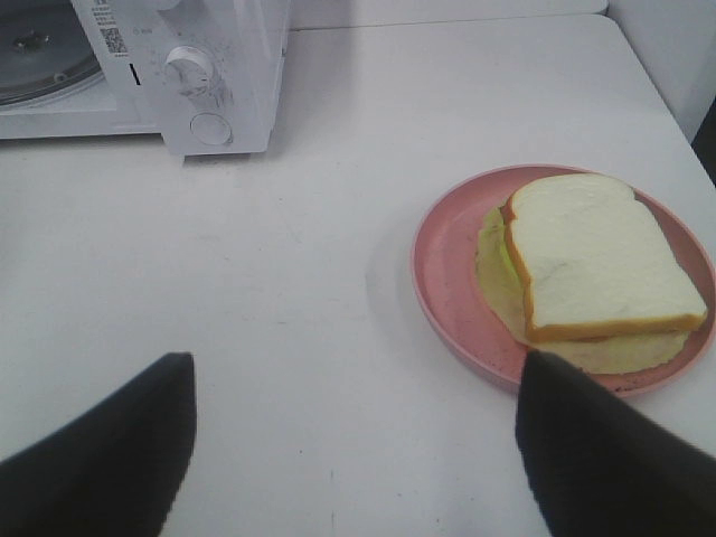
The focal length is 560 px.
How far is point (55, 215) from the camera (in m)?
0.507
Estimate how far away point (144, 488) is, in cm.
9.3
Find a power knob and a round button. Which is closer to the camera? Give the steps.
Power knob: pixel (190, 72), depth ≈ 43.6 cm
Round button: pixel (209, 128), depth ≈ 49.7 cm
Compare the depths: 43.6 < 49.7
Closer to the camera: power knob
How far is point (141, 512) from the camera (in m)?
0.093
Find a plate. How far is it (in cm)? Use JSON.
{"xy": [453, 304], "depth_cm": 41.4}
